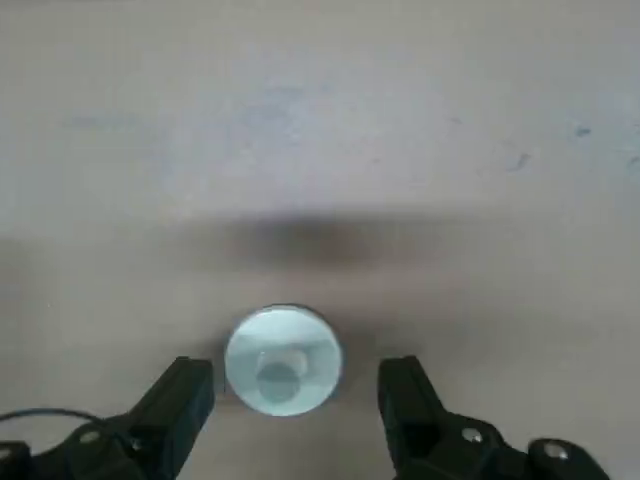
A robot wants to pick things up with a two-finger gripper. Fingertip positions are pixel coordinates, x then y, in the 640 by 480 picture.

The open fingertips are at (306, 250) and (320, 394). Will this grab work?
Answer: No

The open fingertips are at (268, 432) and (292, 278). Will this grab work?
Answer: Yes

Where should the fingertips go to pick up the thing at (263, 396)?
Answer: [[246, 426], [318, 286]]

